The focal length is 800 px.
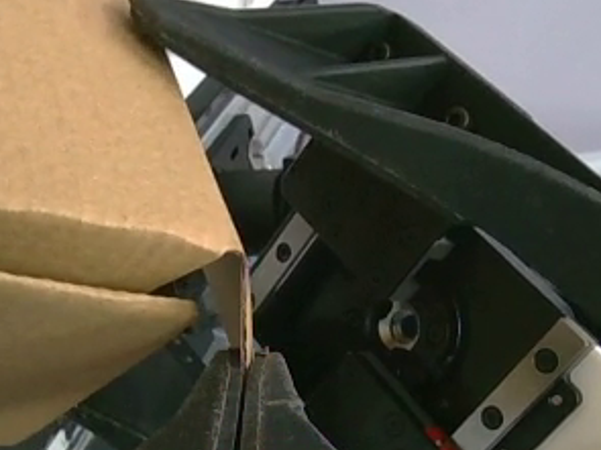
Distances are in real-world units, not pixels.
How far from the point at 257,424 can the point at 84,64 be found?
0.077 metres

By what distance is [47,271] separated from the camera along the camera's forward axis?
0.120m

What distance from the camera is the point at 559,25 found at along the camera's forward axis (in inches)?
29.17

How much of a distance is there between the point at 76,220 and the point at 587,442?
0.445 ft

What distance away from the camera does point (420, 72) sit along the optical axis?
7.78 inches

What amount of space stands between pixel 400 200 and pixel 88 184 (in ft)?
0.348

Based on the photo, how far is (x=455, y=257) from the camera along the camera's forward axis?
215mm

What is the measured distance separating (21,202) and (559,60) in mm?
724

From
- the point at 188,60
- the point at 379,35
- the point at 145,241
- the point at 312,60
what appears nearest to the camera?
the point at 145,241

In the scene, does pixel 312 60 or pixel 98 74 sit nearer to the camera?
pixel 98 74

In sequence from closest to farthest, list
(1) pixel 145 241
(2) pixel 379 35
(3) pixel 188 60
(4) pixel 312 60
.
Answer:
1. (1) pixel 145 241
2. (3) pixel 188 60
3. (4) pixel 312 60
4. (2) pixel 379 35

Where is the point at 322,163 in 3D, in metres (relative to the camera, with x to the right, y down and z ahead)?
(0.006, -0.017, 0.228)

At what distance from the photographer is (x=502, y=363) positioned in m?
0.203

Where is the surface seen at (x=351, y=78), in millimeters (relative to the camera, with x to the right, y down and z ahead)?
(11, -33, 182)

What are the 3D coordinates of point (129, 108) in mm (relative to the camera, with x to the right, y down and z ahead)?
(-31, -21, 144)

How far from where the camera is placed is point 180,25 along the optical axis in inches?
6.24

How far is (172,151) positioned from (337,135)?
3.9cm

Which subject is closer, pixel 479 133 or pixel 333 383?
pixel 479 133

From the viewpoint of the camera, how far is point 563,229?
6.60 inches

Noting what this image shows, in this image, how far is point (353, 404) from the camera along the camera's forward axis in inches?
8.50

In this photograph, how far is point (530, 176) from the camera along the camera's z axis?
0.551ft

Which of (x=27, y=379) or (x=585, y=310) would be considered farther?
(x=585, y=310)

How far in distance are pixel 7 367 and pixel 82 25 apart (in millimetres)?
65
